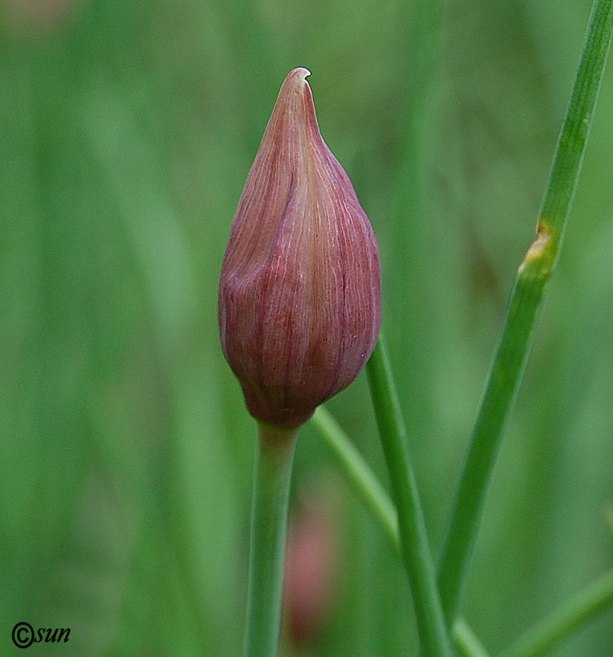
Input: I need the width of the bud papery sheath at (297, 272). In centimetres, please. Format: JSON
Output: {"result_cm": 0.9}
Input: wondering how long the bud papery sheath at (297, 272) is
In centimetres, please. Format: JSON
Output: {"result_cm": 2.1}
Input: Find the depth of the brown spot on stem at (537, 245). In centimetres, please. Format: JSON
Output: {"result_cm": 10.5}
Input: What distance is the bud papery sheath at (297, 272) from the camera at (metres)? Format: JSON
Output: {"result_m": 0.095}
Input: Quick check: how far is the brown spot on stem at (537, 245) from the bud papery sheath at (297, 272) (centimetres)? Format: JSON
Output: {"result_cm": 1.9}
